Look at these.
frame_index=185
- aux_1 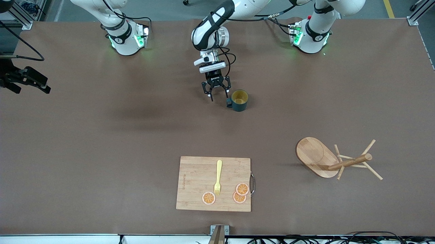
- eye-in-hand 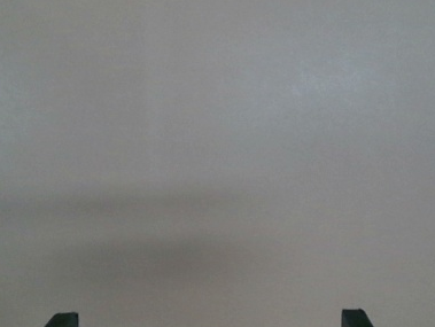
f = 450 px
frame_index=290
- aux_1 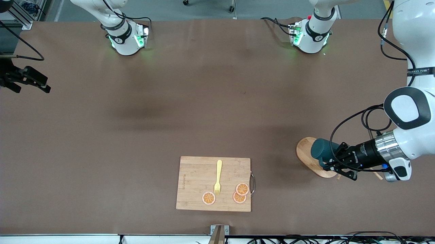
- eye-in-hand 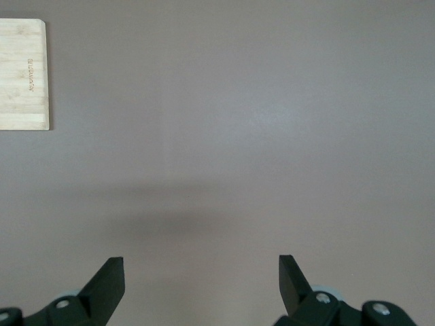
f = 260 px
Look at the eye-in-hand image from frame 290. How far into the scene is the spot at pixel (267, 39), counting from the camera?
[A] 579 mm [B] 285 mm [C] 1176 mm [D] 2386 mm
[A] 579 mm
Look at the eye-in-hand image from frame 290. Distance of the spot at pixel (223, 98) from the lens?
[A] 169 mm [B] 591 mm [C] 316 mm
[B] 591 mm
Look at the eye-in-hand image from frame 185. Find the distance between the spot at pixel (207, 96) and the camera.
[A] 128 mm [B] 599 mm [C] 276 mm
[B] 599 mm
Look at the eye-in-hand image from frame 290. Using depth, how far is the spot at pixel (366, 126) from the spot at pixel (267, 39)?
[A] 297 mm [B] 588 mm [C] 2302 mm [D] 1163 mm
[A] 297 mm
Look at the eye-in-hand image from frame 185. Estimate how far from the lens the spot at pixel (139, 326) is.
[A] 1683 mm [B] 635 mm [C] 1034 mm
[B] 635 mm
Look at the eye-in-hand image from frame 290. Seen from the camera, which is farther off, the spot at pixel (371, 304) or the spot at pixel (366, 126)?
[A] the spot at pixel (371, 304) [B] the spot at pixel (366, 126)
[B] the spot at pixel (366, 126)
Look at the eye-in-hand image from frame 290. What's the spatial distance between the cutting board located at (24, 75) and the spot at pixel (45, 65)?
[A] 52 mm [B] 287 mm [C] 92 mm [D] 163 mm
[A] 52 mm
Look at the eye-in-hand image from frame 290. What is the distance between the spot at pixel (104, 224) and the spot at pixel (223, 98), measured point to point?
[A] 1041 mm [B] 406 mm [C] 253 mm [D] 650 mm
[B] 406 mm
